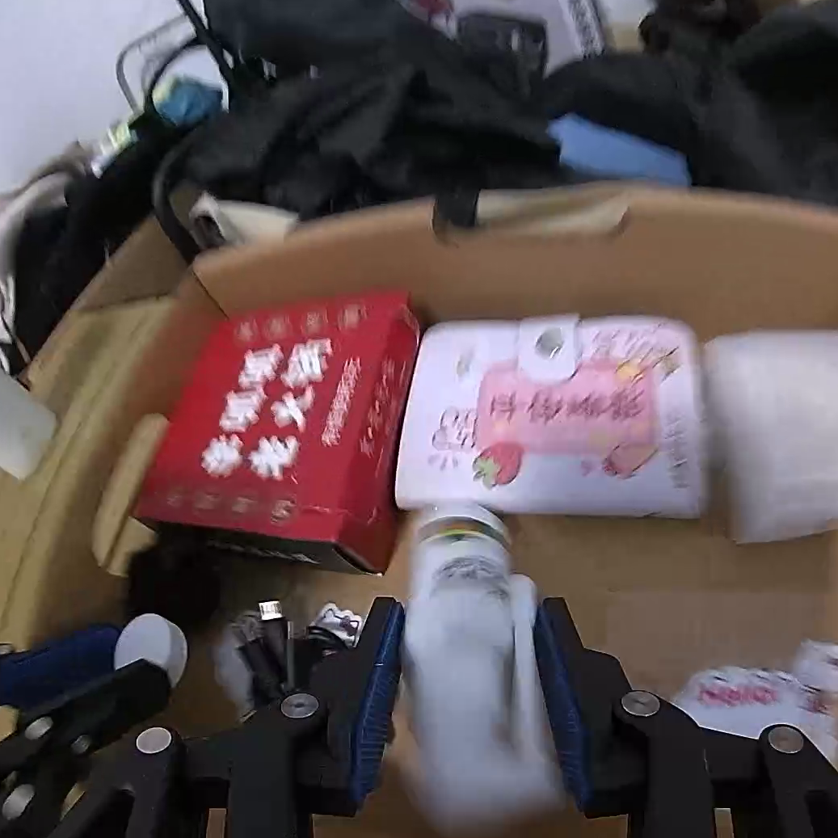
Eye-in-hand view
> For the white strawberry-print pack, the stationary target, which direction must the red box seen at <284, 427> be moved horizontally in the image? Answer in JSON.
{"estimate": "right"}
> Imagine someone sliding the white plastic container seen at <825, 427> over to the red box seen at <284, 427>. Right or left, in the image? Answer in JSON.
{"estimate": "left"}
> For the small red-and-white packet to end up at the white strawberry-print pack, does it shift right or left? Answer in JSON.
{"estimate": "left"}
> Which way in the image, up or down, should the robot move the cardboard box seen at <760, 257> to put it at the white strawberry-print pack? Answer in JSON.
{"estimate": "down"}
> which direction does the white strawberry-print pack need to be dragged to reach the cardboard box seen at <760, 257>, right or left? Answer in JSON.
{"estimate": "right"}
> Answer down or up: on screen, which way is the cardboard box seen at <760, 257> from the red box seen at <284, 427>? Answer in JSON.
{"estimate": "up"}
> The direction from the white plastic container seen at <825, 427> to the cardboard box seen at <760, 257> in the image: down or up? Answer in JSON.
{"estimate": "up"}
